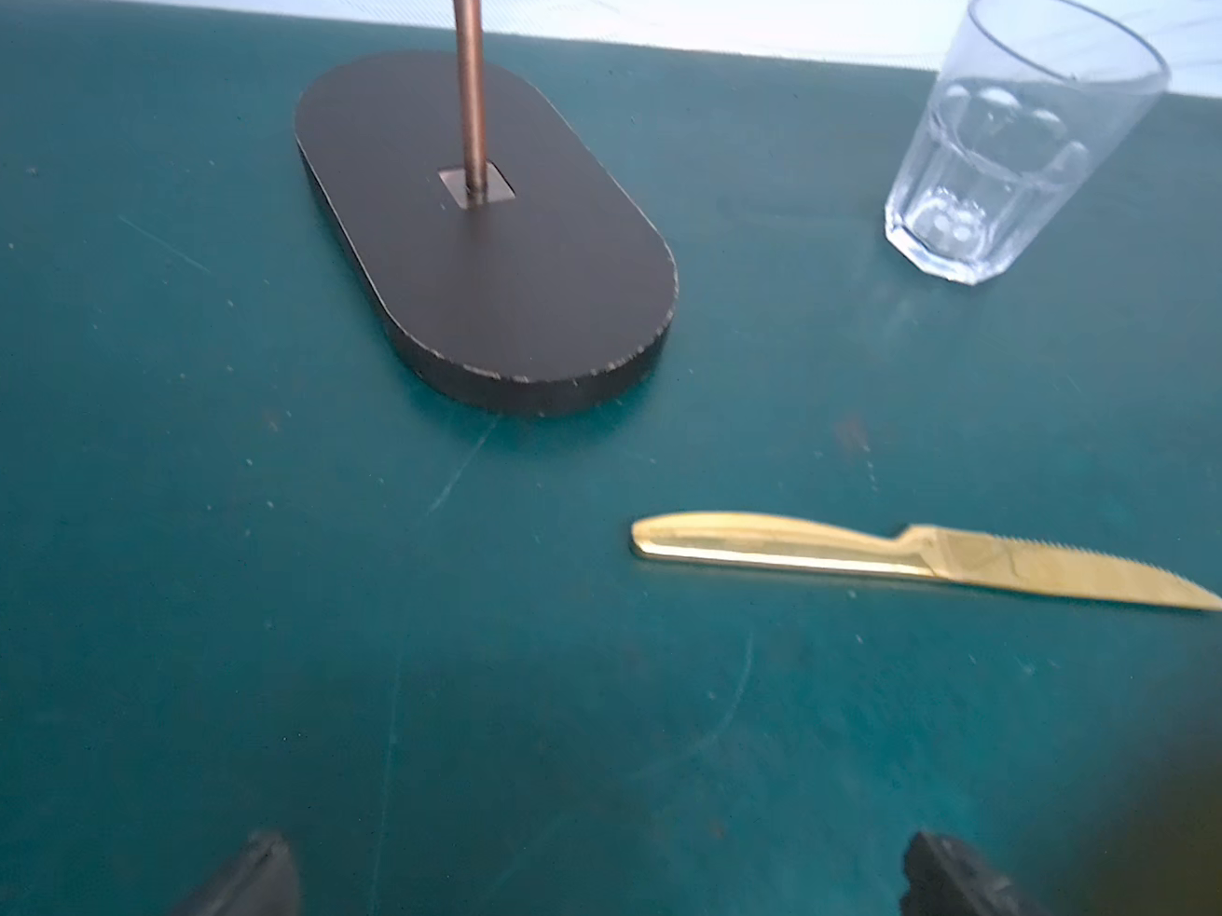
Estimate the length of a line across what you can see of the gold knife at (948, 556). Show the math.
Actual size ≈ 20.6 cm
Edges: (632, 526), (1186, 579)
Size in pixels = √((1186 − 632)² + (579 − 526)²) = 557 px
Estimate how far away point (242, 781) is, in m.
0.16
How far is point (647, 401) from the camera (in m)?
0.24
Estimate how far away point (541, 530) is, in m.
0.21
